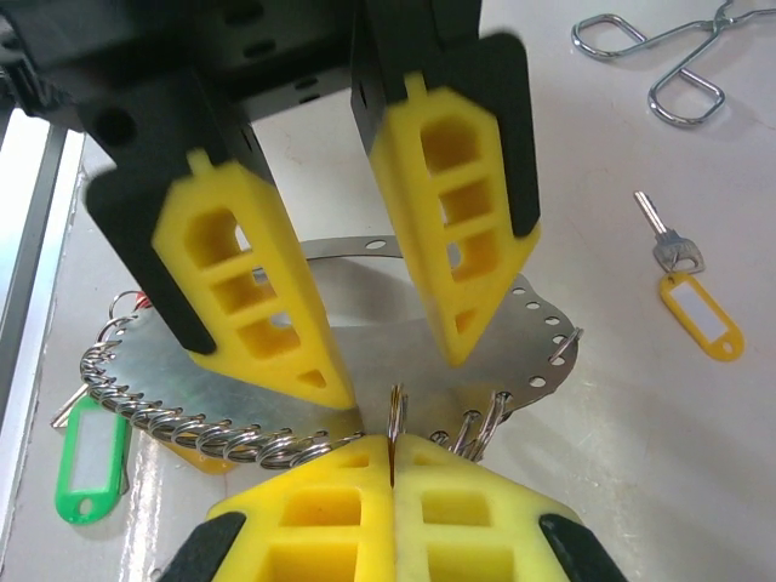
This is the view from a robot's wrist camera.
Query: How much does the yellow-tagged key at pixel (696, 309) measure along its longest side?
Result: Looks like 0.048m.
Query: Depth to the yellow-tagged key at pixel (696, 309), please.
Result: Somewhere near 0.229m.
